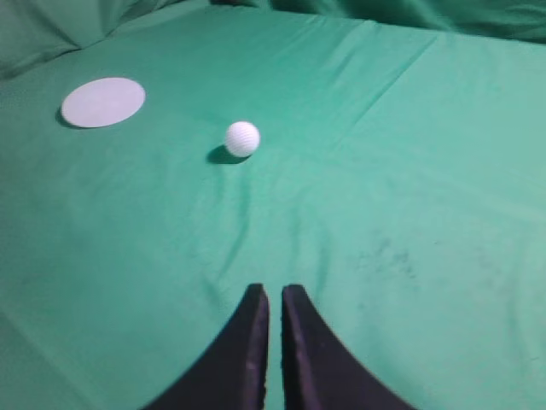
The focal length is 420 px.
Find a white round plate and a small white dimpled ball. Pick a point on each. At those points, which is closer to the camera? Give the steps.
White round plate: at (105, 102), depth ≈ 63.9 cm
Small white dimpled ball: at (243, 136), depth ≈ 47.7 cm
Comparison: 47.7 < 63.9
Closer: small white dimpled ball
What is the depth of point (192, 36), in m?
0.82
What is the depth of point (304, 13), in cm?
84.3
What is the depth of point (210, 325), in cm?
33.7
